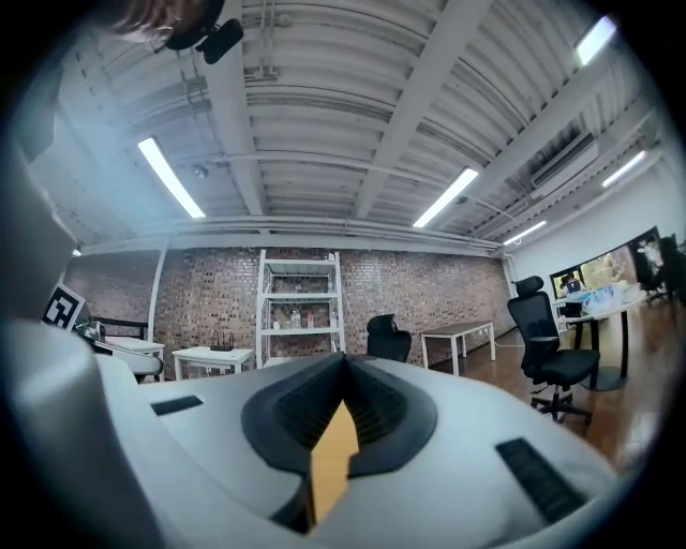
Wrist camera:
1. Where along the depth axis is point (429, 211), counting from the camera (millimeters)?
1887 millimeters
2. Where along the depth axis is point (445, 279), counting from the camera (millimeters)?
3161 millimeters
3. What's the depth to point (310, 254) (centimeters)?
267.1 centimeters
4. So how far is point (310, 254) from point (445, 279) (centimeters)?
283.0 centimeters
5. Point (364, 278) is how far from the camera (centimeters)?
274.9 centimeters
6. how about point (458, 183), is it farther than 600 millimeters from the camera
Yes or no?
yes
